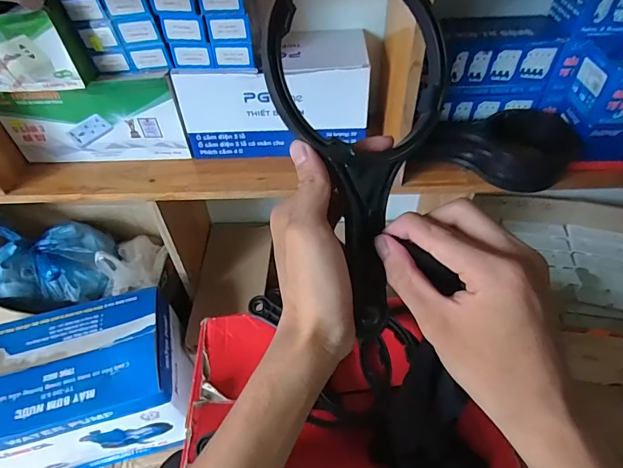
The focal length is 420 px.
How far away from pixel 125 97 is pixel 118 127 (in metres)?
0.06

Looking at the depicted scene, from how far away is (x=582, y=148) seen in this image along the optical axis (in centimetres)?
61.8

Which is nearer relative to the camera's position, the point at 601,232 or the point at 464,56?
the point at 464,56

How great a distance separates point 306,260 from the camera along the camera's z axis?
0.24 meters

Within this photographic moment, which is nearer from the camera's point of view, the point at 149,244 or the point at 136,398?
the point at 136,398

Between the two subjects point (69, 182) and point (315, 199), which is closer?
point (315, 199)

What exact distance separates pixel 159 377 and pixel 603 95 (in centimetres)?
75.7

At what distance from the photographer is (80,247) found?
89.7 cm

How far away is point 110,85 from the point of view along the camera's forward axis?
0.60 meters

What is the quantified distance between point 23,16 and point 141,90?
0.507ft

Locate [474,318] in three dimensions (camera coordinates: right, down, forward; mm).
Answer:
(86, 44, 221)

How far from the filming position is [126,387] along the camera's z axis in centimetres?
64.9

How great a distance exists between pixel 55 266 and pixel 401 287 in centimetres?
81.8

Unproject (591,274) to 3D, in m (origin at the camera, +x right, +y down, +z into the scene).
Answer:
(0.587, 0.086, 0.873)

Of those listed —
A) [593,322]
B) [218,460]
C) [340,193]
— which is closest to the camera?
[218,460]

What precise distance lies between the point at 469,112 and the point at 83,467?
0.95 metres

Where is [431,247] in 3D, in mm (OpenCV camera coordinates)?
(70, 8, 243)

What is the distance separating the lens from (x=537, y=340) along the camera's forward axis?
0.21 m

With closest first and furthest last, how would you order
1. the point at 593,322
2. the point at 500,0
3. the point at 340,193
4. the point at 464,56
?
the point at 340,193
the point at 464,56
the point at 500,0
the point at 593,322

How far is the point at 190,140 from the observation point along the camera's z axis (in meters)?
0.67

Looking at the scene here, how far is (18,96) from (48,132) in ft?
0.22

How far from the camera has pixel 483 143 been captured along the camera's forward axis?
61.3 cm

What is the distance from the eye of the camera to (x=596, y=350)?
2.452 feet
